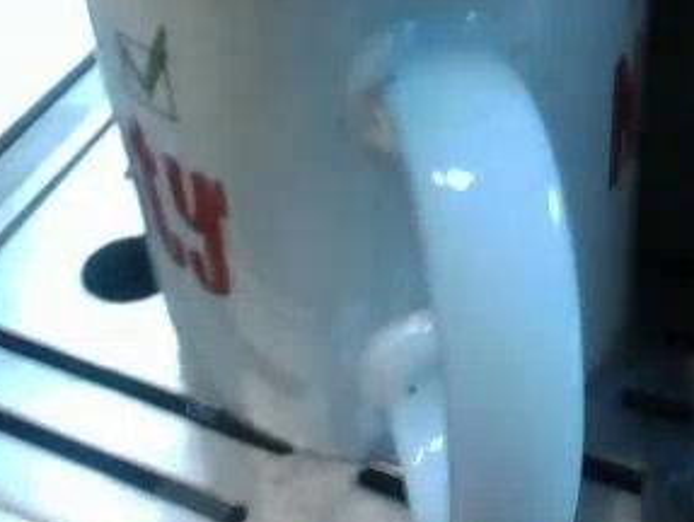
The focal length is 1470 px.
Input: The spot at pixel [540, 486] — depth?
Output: 6.7 in
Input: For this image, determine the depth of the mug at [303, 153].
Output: 7.4 in
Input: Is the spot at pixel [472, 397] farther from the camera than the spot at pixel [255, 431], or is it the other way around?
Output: the spot at pixel [255, 431]
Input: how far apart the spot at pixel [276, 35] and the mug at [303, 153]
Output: 0.7 in
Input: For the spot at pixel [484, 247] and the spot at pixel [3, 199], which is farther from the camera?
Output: the spot at pixel [3, 199]
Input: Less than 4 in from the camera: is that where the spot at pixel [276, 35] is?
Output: nope
